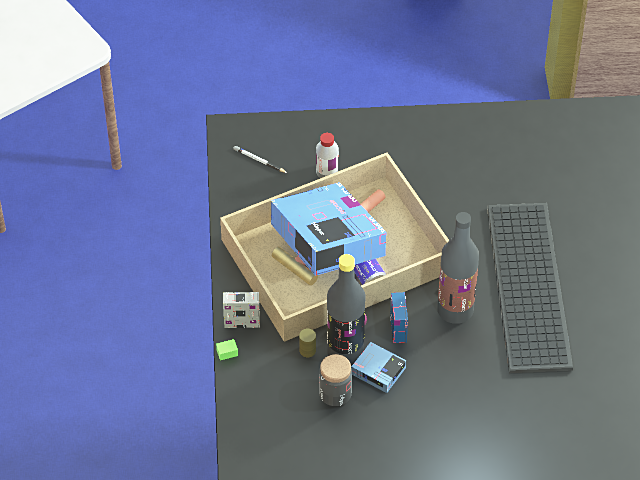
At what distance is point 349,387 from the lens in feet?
13.073

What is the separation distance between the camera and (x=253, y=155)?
4418 millimetres

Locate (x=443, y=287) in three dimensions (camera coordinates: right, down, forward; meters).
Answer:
(0.251, 0.097, 4.073)

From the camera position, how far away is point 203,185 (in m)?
5.591

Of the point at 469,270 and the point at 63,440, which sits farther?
the point at 63,440

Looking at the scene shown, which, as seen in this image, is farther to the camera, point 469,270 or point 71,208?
point 71,208

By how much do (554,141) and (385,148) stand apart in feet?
1.237

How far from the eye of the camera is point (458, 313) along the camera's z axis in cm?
411.6

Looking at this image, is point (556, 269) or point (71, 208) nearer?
point (556, 269)

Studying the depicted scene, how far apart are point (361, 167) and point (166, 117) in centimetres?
153.7

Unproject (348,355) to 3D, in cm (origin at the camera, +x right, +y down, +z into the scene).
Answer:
(5.8, 23.4, 405.2)

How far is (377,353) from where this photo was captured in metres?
4.062

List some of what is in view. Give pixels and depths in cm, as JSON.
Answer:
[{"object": "bottle", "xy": [326, 156], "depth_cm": 432.5}, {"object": "cylinder", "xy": [307, 342], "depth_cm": 405.0}]

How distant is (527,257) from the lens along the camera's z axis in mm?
4230

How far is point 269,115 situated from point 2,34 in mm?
1125

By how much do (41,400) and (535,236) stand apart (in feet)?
5.008

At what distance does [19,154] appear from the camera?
5663mm

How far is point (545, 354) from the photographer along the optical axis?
4075 millimetres
